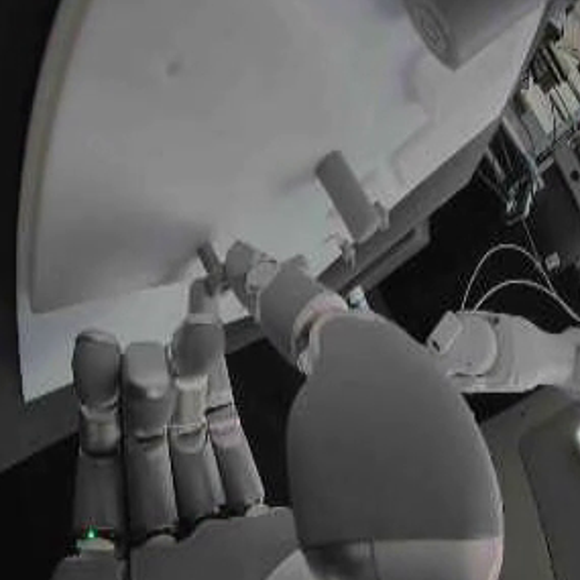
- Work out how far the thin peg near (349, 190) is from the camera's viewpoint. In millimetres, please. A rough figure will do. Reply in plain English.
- Roughly 133 mm.
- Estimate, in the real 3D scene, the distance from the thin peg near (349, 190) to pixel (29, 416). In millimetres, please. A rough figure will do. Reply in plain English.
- Close to 277 mm.
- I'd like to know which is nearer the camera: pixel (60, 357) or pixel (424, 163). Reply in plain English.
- Should be pixel (60, 357).
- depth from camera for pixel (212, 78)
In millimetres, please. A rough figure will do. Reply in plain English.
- About 66 mm.
